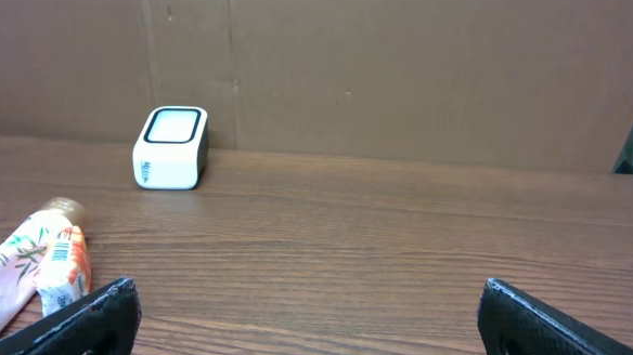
Query: How far am I from the snack bag seen at (63, 276), measured at the fingertips?
Result: 10.8 inches
